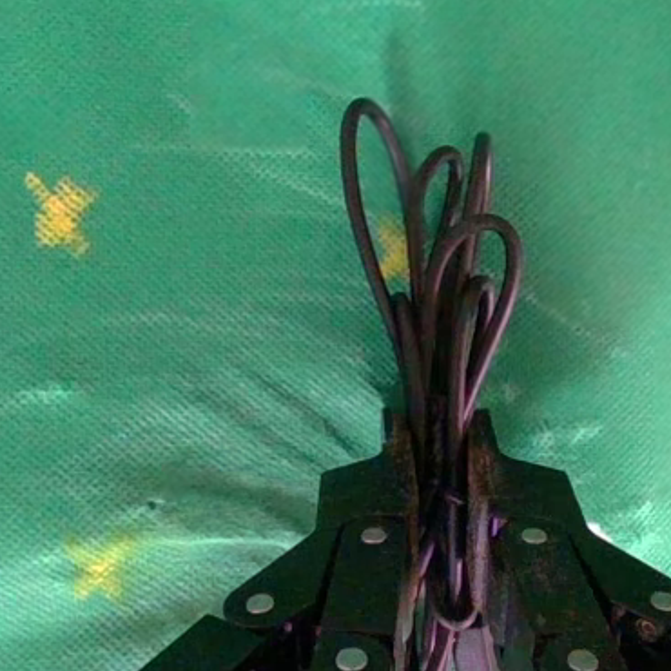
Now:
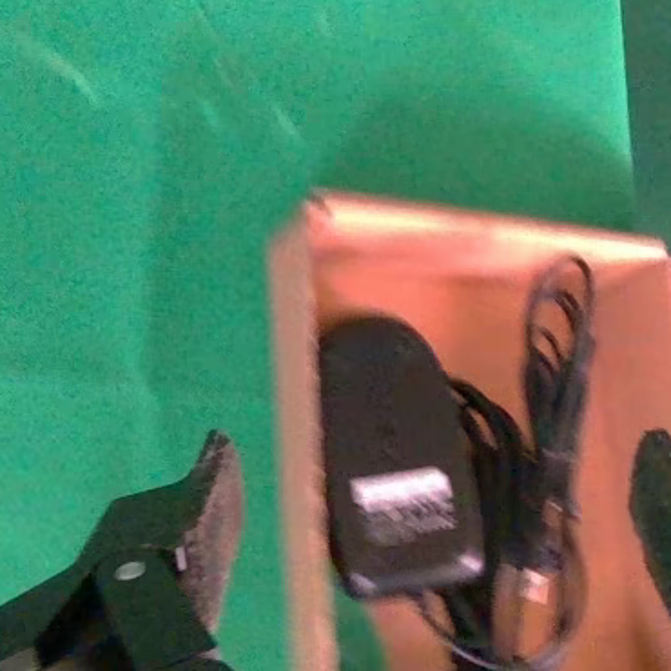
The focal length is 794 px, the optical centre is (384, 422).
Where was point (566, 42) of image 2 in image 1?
out of view
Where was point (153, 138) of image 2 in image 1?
out of view
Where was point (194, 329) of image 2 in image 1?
out of view
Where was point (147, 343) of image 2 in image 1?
out of view
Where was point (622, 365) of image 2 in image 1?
out of view
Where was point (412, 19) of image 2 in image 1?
out of view
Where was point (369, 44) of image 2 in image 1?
out of view
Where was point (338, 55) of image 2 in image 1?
out of view
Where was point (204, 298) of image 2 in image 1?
out of view
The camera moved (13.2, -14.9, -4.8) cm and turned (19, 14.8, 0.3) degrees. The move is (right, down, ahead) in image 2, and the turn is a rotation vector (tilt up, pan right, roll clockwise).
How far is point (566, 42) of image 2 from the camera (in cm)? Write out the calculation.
Same point in image 1: out of view, so can't triangulate
Estimated depth ≈ 45.0 cm
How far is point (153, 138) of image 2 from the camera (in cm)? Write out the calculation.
Same point in image 1: out of view, so can't triangulate
Estimated depth ≈ 32.4 cm
